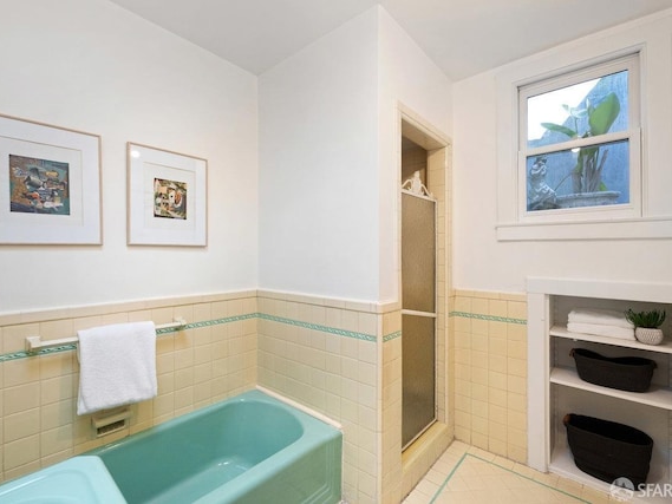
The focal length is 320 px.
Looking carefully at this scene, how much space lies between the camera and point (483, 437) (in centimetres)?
213

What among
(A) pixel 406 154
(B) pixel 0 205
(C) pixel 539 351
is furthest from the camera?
(A) pixel 406 154

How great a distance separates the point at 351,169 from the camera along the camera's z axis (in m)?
1.66

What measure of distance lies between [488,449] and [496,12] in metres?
2.54

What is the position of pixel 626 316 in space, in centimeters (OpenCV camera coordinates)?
(154, 35, 173)

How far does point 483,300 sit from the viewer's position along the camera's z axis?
2.14m

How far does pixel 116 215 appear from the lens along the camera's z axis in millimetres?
1572

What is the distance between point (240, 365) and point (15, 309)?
1.14m

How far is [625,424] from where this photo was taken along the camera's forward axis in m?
1.85

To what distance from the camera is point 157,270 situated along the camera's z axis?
1.71 m

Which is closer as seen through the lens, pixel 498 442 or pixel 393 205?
pixel 393 205

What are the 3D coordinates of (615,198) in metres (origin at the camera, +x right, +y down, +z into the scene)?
(1.53, -0.29, 1.78)

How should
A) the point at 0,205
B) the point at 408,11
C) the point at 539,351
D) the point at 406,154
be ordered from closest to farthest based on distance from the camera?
the point at 0,205 → the point at 408,11 → the point at 539,351 → the point at 406,154

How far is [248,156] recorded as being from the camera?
2137 millimetres

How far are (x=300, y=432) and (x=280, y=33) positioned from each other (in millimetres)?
2161

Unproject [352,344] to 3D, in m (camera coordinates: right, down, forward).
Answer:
(0.08, 0.48, 1.66)

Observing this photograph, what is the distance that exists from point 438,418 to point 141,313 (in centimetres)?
197

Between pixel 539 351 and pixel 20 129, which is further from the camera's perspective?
pixel 539 351

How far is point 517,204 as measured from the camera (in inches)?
79.9

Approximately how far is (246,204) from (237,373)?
110cm

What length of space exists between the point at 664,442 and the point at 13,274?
3246 millimetres

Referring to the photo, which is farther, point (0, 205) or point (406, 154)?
point (406, 154)

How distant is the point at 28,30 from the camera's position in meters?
1.32
